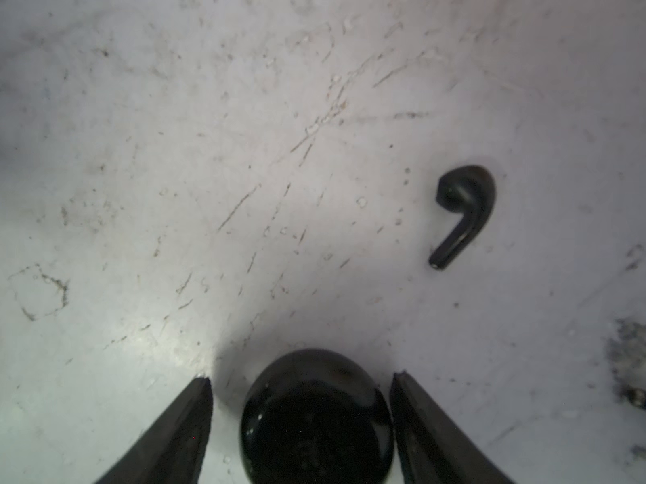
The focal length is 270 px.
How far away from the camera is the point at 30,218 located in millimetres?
94

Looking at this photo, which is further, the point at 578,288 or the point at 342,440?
the point at 578,288

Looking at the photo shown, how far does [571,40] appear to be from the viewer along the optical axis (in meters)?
0.097

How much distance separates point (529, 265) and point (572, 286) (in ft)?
0.051

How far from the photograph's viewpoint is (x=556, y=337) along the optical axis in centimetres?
10.3

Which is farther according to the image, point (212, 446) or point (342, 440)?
point (212, 446)

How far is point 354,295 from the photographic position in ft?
0.326

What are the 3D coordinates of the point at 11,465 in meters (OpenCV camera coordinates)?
(-0.126, 0.085, 0.100)

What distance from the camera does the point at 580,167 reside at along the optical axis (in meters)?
0.099

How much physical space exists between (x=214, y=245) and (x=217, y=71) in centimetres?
5.9

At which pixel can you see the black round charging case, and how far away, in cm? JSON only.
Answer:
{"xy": [316, 418], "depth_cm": 8.1}

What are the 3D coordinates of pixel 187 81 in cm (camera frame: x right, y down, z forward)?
(-5.0, -5.5, 9.3)

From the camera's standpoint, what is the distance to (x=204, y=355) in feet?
0.327

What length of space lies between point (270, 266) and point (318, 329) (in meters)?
0.027

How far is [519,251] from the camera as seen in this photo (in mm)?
100

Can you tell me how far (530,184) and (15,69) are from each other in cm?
19.2

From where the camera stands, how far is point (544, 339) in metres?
0.103
